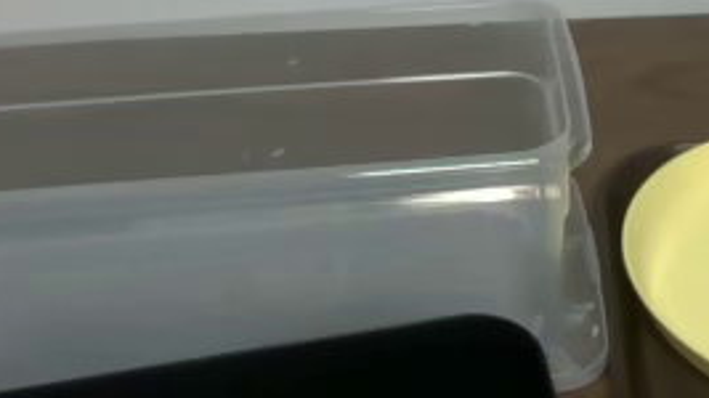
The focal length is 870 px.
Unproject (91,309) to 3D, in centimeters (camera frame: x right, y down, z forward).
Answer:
(-10.7, 4.6, 39.7)

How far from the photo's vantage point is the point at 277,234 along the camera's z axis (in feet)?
1.199

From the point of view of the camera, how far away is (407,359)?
11.69 inches

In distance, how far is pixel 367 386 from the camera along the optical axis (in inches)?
11.88

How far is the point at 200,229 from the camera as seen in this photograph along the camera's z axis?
365 millimetres

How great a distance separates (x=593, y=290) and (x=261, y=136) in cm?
18.5

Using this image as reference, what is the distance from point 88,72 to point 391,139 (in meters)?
0.144

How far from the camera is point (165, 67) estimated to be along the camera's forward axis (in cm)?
43.0

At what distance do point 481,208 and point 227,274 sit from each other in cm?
12.3

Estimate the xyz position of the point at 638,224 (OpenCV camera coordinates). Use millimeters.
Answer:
(120, 11, 353)

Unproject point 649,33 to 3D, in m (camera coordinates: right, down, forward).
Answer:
(0.197, -0.112, 0.552)

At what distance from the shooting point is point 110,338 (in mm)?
386

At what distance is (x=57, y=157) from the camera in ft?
1.527

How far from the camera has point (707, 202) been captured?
0.369 m

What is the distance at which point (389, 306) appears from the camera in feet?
1.194

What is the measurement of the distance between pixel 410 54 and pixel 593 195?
111mm
